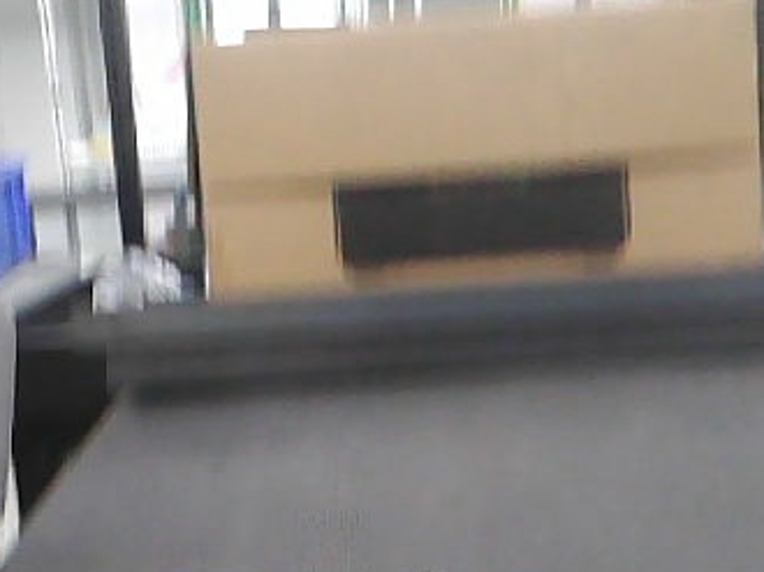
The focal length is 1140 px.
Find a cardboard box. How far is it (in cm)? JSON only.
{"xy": [498, 112], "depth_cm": 93.4}
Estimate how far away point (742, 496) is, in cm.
65.1
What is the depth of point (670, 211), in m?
0.941
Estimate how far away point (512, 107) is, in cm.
93.3
